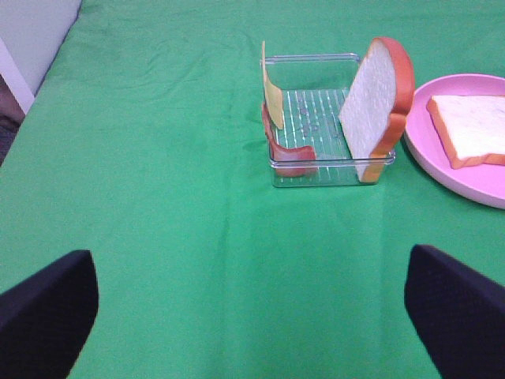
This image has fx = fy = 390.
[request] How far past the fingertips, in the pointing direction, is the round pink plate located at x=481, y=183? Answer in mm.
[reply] ~303 mm
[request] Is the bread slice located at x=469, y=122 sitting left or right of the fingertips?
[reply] Right
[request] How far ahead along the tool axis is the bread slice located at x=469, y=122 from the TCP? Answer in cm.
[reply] ~35.2 cm
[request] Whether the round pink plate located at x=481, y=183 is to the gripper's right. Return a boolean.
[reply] True
